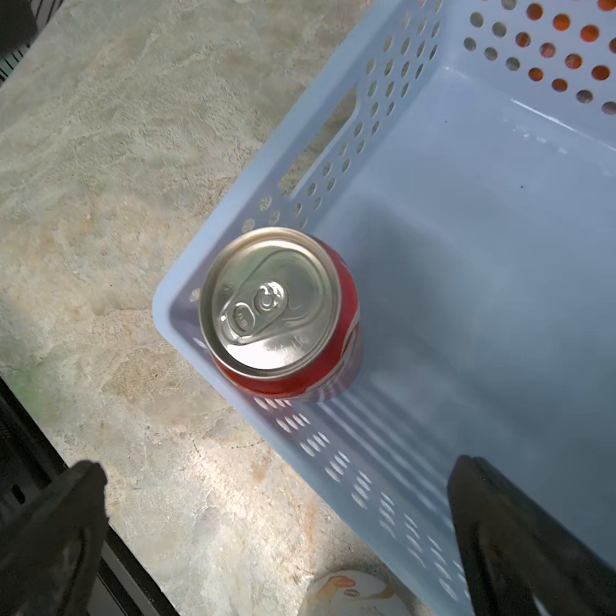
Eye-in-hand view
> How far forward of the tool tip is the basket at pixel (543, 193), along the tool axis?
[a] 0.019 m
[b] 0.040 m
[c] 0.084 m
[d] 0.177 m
[d] 0.177 m
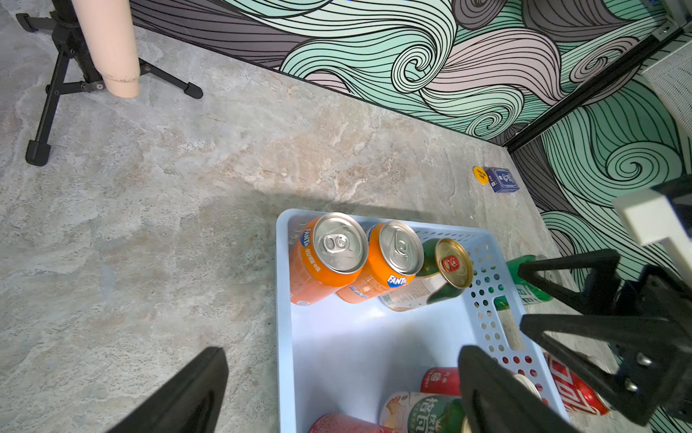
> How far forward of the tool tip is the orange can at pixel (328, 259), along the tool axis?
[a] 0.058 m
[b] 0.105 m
[b] 0.105 m
